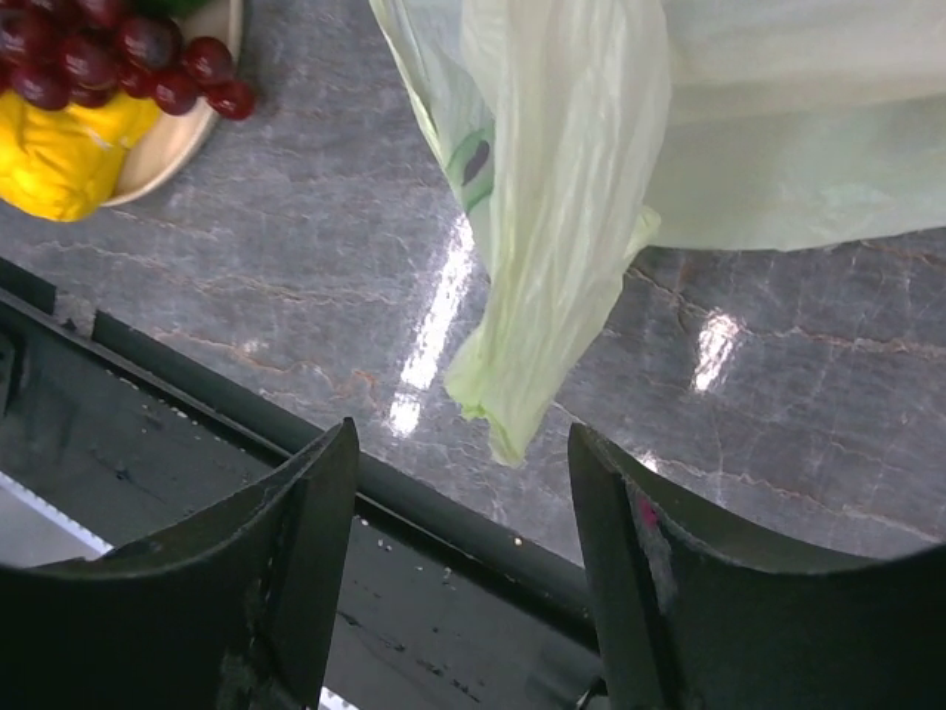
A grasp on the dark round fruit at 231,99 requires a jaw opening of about 2 centimetres.
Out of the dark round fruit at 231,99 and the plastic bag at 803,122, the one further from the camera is the dark round fruit.
